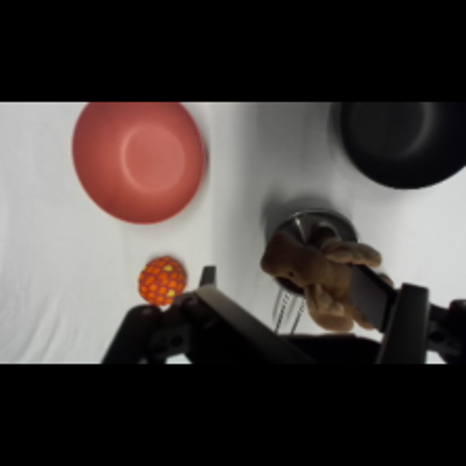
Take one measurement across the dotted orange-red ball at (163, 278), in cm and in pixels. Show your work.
Real span ~ 7.4 cm
Edges: (144, 298), (179, 263)
Span in the image = sqrt((179 - 144)**2 + (298 - 263)**2) = 49 px
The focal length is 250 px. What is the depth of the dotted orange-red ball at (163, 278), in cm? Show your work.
Distance = focal length * real span / span in the image = 250 * 7.4 / 49 = 37.8 cm
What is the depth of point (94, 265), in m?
0.431
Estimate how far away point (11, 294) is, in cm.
45.3
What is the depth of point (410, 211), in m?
0.381
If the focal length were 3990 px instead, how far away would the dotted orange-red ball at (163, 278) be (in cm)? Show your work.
Distance = focal length * real span / span in the image = 3990 * 7.4 / 49 = 602.6 cm
